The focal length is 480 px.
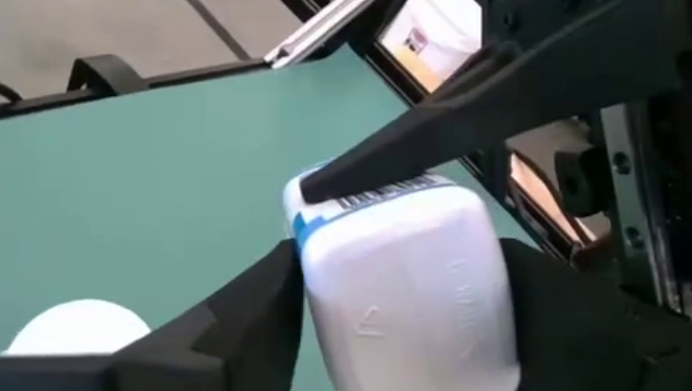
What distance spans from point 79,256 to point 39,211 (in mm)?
30

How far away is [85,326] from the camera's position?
5.32 inches

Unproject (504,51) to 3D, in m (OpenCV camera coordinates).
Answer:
(0.036, -0.032, 0.105)

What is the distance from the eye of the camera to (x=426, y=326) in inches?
3.54

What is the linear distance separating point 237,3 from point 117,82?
2048 mm

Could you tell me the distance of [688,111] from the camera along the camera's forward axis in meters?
0.10

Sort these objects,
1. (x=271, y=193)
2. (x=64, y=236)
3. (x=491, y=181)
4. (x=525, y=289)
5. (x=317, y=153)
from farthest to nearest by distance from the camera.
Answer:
1. (x=491, y=181)
2. (x=317, y=153)
3. (x=271, y=193)
4. (x=64, y=236)
5. (x=525, y=289)

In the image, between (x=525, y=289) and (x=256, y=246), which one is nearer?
(x=525, y=289)

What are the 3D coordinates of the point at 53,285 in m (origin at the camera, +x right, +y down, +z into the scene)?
(-0.130, 0.040, 0.215)

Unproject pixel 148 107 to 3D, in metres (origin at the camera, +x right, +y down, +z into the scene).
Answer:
(-0.128, -0.057, 0.309)

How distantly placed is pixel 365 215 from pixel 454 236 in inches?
0.66

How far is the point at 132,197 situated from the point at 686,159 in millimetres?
251

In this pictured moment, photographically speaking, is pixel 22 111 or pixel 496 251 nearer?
pixel 496 251

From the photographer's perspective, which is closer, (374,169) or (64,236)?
(374,169)

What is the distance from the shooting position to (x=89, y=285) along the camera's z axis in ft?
0.74

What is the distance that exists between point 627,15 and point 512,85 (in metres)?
0.02

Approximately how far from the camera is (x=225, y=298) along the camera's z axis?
7.6 centimetres

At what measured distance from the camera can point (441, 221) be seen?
88 millimetres

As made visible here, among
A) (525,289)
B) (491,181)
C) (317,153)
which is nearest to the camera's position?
(525,289)

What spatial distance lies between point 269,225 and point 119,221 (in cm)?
9.1

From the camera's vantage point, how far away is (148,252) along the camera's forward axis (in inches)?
9.87

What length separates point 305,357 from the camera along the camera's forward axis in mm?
266

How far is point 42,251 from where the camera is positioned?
22.1 cm
